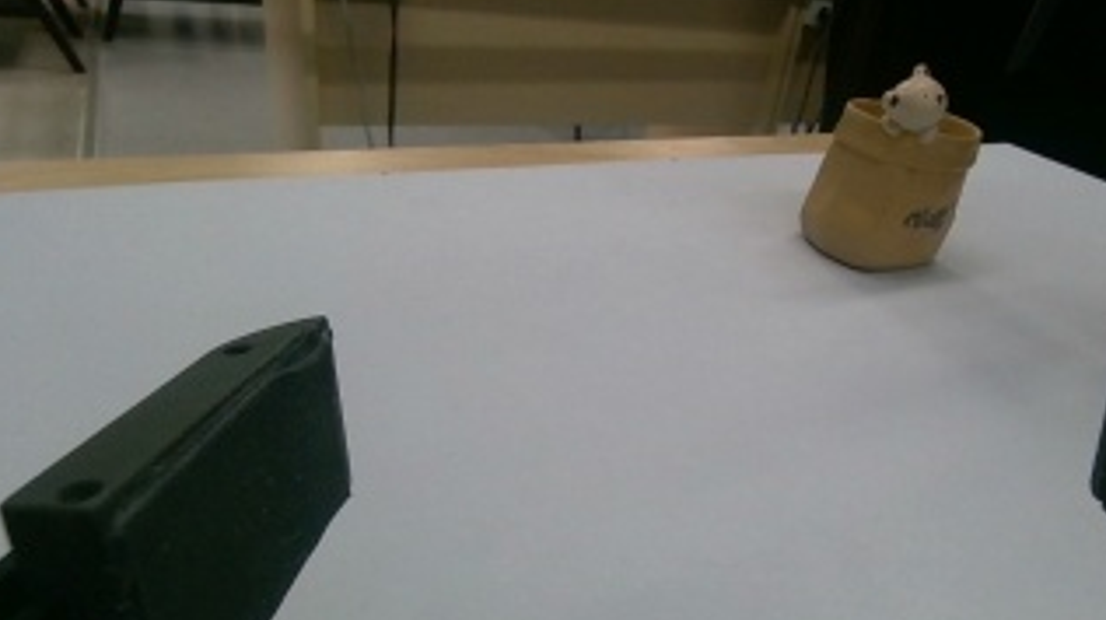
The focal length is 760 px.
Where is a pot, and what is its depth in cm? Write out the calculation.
Location: (887, 201)
Edge pixels: (854, 268), (912, 133)
Span in pixels = sqrt((912 - 854)^2 + (268 - 133)^2) = 147 px
Physical span: about 7.5 cm
Distance = focal length * physical span / span in pixels = 760 * 7.5 / 147 = 38.8 cm
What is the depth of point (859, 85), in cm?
162.8
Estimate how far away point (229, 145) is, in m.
2.361
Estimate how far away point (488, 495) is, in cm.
22.9
